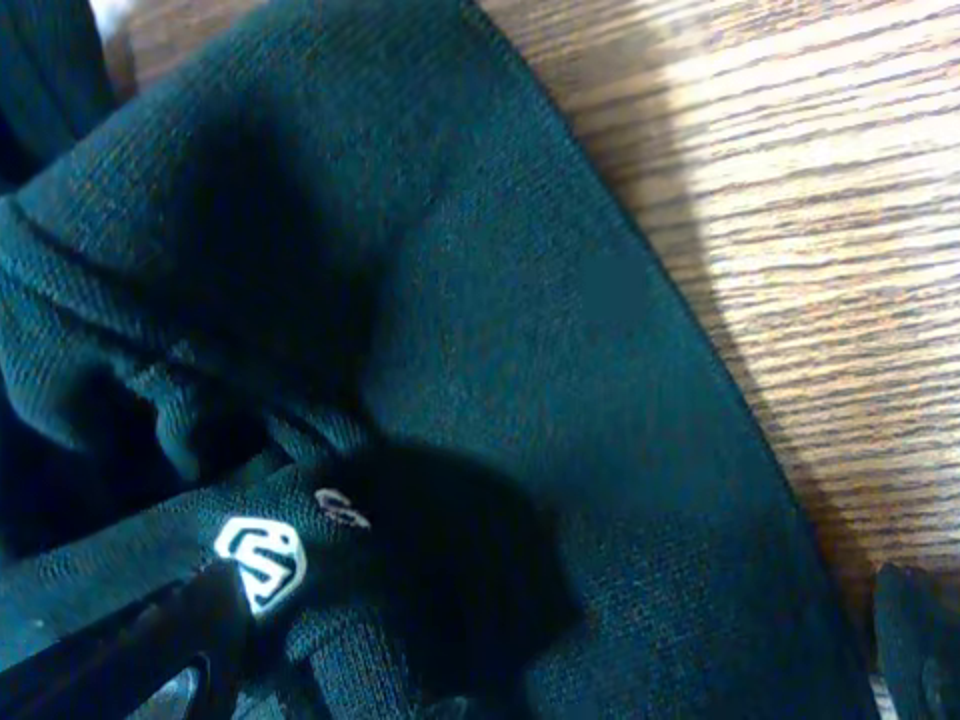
In the direction the gripper is pointing, how far off is the cloth seen at x=405, y=361, in centimeters? 2.4
What lateral and vertical jog brings the TCP onto the line toward the small white logo seen at x=259, y=561, in centimeters? 4.7 to the left / 0.3 up
Relative to the gripper, how far over to the left or right is the cloth seen at x=405, y=361, in centimeters? 2.8 to the left
What is the up/down distance the TCP must travel in the tool frame to align with the cloth seen at x=405, y=361, in centimeters? 2.7 up
